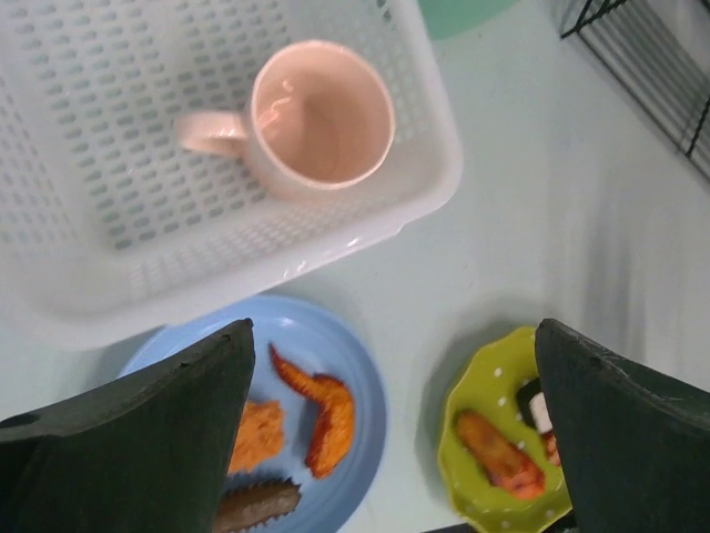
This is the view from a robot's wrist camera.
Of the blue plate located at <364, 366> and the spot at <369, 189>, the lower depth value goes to the spot at <369, 189>.
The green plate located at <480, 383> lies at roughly 42.5 cm from the camera.
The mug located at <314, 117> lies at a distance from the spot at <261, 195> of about 7.3 cm.
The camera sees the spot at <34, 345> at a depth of 32.0 cm.
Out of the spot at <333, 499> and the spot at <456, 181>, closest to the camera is the spot at <456, 181>.
